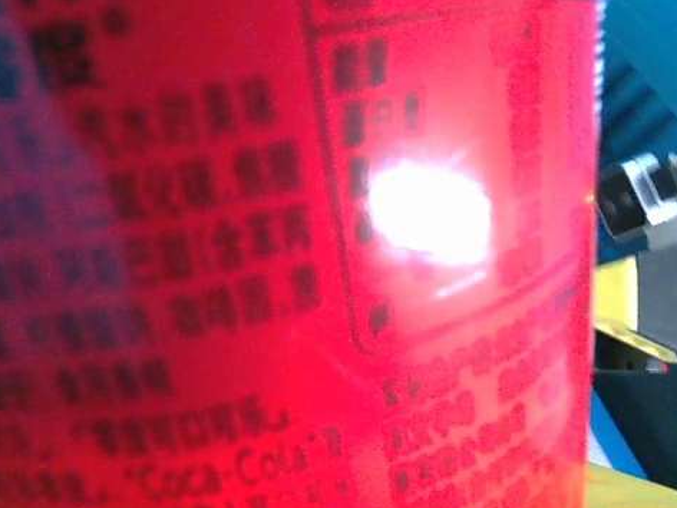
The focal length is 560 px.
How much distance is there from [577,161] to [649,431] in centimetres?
86.0

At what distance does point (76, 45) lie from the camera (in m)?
0.036

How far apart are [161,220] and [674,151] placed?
81.9 centimetres

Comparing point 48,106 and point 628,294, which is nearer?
point 48,106

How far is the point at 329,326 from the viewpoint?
0.042 m

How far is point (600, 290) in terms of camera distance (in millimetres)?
275

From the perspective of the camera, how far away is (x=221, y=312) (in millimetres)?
40

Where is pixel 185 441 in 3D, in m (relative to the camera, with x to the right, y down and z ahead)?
(-0.012, 0.014, 0.041)

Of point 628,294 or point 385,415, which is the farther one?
point 628,294

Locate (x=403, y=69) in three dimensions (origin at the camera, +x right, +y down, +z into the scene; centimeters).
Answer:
(0.5, -1.3, 4.0)

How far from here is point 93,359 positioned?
0.132 feet

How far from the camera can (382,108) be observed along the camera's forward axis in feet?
0.132

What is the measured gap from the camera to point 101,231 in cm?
3.8

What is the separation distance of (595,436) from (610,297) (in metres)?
0.598

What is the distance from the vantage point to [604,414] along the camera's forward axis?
31.79 inches

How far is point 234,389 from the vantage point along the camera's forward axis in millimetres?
41

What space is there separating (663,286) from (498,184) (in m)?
0.262

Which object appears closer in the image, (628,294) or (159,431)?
(159,431)

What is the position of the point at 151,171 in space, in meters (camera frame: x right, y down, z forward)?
(-0.013, -0.006, 0.038)
